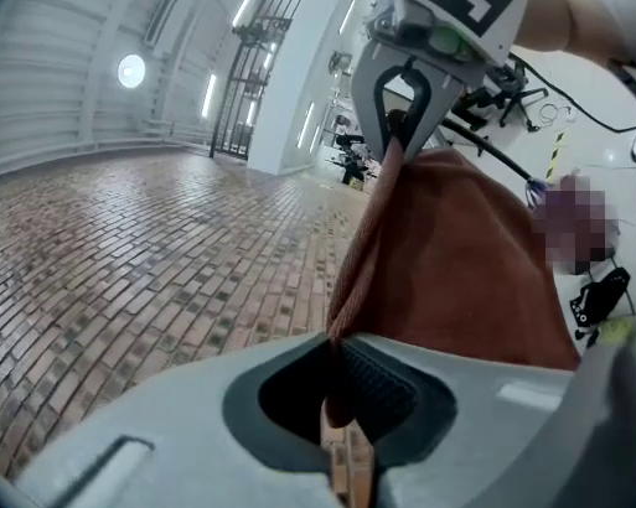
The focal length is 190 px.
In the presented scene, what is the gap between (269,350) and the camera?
8.3cm

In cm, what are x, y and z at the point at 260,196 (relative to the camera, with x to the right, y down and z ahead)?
(-58.2, -57.9, 181.7)

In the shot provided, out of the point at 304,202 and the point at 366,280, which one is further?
the point at 304,202

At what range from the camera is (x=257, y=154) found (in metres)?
3.023

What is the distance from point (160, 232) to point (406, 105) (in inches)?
93.86

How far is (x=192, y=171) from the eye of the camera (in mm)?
1963

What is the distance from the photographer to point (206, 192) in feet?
4.858

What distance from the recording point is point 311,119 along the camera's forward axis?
3.878 metres

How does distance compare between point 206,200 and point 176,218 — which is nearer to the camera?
point 176,218

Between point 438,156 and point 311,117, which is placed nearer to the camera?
point 438,156

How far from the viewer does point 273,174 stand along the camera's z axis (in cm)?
316.4

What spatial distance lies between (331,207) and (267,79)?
8.876 feet

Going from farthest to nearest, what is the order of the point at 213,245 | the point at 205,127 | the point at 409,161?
1. the point at 205,127
2. the point at 213,245
3. the point at 409,161

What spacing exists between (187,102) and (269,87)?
2.414 m

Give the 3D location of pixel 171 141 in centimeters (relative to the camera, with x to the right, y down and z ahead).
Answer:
(-327.9, -241.2, 319.0)

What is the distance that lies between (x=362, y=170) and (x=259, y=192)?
222.1 centimetres

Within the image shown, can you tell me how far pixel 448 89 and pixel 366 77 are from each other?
72mm

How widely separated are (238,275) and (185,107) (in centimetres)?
500.5

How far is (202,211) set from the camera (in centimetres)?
117.4

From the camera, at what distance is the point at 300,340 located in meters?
0.099

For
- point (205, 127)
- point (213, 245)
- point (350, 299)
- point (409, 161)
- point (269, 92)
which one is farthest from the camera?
point (205, 127)

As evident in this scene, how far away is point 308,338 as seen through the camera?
0.328 ft

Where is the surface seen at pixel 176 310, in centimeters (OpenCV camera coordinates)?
(-46.5, 18.8, 53.4)
